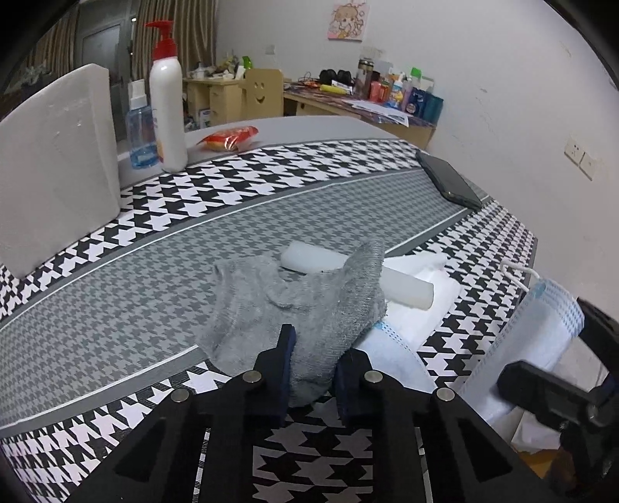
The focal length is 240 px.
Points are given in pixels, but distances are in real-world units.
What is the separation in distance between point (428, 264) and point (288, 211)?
0.127 m

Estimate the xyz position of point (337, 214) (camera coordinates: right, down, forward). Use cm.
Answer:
(2.4, -5.0, 21.5)

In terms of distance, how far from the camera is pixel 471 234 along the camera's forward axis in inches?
9.36

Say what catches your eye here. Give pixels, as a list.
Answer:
- grey sock (306, 306)

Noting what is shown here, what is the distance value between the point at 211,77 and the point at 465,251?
2.413 m

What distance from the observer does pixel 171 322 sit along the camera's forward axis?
0.406 ft

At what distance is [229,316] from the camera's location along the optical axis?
0.415 ft

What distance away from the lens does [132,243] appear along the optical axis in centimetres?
15.9

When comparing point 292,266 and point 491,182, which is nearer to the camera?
point 292,266

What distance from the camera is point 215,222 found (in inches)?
7.33

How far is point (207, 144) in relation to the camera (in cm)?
27.4

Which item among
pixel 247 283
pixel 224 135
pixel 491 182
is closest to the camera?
pixel 247 283

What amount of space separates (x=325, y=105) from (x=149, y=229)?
0.743m

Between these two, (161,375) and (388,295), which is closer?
(161,375)

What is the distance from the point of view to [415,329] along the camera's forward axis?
13.9 centimetres

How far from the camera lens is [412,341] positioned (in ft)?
0.438

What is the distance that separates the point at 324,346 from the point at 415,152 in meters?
0.464

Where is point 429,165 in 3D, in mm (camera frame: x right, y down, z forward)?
(193, -170, 330)
